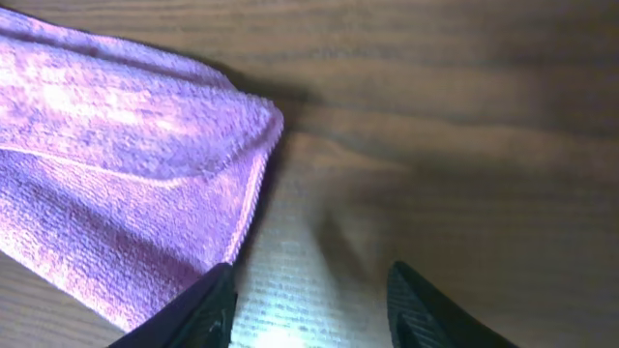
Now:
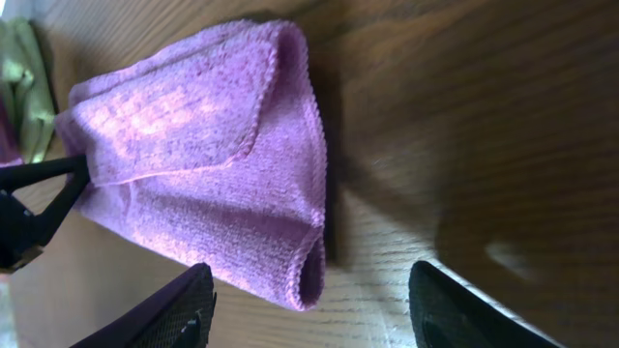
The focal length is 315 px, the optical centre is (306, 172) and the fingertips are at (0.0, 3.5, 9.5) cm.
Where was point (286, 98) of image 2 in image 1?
[239, 159]
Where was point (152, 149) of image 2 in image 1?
[58, 128]
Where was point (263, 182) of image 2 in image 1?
[177, 220]
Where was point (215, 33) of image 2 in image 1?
[187, 67]
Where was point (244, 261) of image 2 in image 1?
[133, 298]
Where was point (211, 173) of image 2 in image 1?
[118, 187]
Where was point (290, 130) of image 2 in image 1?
[226, 189]
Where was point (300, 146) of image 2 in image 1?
[228, 206]
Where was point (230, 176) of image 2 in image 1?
[140, 200]
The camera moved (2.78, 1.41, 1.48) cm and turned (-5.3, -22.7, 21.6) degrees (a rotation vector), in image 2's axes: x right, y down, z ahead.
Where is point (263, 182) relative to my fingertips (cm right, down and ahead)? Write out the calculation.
Match in image 1: (177, 220)
Lens distortion: small
With the camera's turn undone = (177, 220) rotated by (5.3, 22.7, -21.6) degrees = (325, 207)
Parallax in x = 325 − 263 = 62 px
Pixels from centre = 325 − 306 = 19 px
Depth = (focal length × move right − pixels from centre × move ahead) / parallax = (315 × 2.78 − 19 × 1.48) / 62 = (875.7 − 28.12) / 62 = 847.58 / 62 = 13.7 cm
Right of the camera = (x − centre x) × depth / focal length = (263 − 306) × 13.7 / 315 = -1.9 cm
Down from the camera = (y − centre y) × depth / focal length = (182 − 172) × 13.7 / 315 = 0.4 cm
From the fingertips = (right, down, depth) − fingertips = (-1.9, 0.4, 13.7) − (0.0, 3.5, 9.5) = (-1.9, -3.1, 4.2) cm
Between the fingers? no
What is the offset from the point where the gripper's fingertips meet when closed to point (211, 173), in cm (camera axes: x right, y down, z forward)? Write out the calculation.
Match in image 1: (118, 187)
Lens distortion: small
With the camera's turn undone = (118, 187) rotated by (5.3, 22.7, -21.6) degrees = (270, 196)
Parallax in x = 270 − 211 = 59 px
Pixels from centre = 270 − 306 = -36 px
Depth = (focal length × move right − pixels from centre × move ahead) / parallax = (315 × 2.78 − (-36) × 1.48) / 59 = (875.7 − (-53.28)) / 59 = 928.98 / 59 = 15.7 cm
Right of the camera = (x − centre x) × depth / focal length = (211 − 306) × 15.7 / 315 = -4.7 cm
Down from the camera = (y − centre y) × depth / focal length = (173 − 172) × 15.7 / 315 = 0.0 cm
From the fingertips = (right, down, depth) − fingertips = (-4.7, 0.0, 15.7) − (0.0, 3.5, 9.5) = (-4.7, -3.5, 6.2) cm
Between the fingers? no
